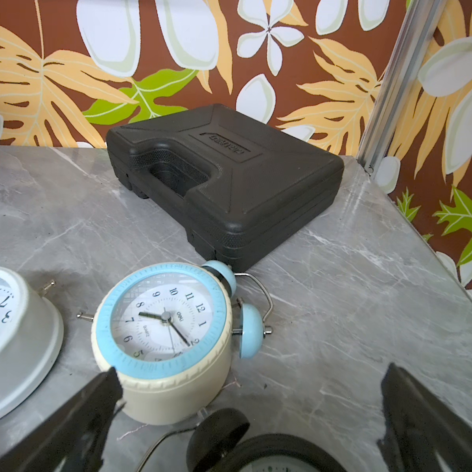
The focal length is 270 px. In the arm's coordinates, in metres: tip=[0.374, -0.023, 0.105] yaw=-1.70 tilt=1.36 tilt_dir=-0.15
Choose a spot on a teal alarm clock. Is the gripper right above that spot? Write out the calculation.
Teal alarm clock: at (163, 330)
Spot straight below the gripper: (238, 437)
Gap right in the picture ≈ -0.047 m
Gap up in the picture ≈ 0.050 m
Picture right, in the arm's axes = (cos(yaw), sin(yaw)) = (cos(-1.70), sin(-1.70)) = (-0.129, -0.992)
Picture up, in the arm's axes = (-sin(yaw), cos(yaw)) = (0.992, -0.129)
Move = gap right × picture right + gap up × picture up = -0.047 × (-0.129, -0.992) + 0.050 × (0.992, -0.129) = (0.056, 0.040) m
Goal = tip + move = (0.374, -0.023) + (0.056, 0.040) = (0.430, 0.017) m
Distance to move = √(0.056² + 0.040²) = 0.069 m
Lined up (within 0.02 m)? 0.069 ≥ 0.02, so no
